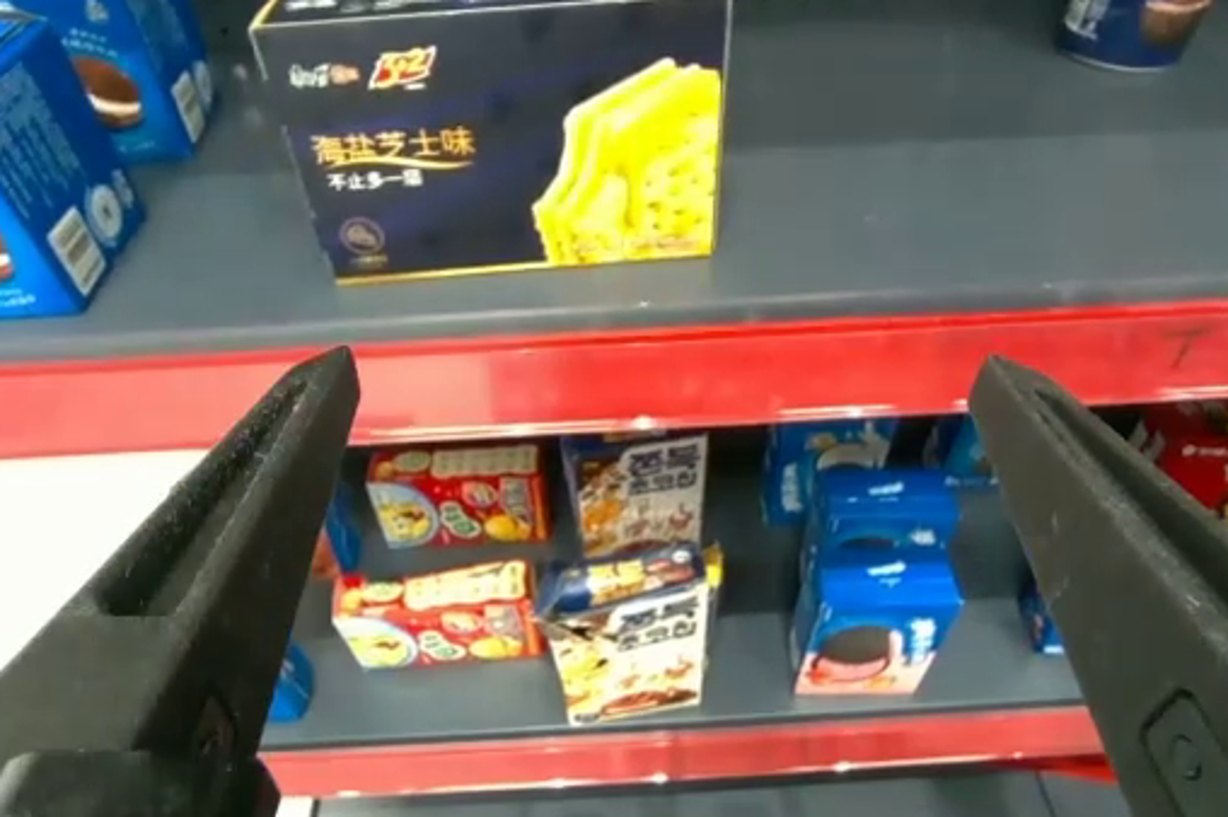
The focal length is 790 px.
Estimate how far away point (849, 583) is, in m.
0.537
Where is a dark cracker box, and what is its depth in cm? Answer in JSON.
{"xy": [518, 124], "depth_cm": 27.5}
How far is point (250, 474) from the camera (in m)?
0.097
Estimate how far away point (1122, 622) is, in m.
0.089
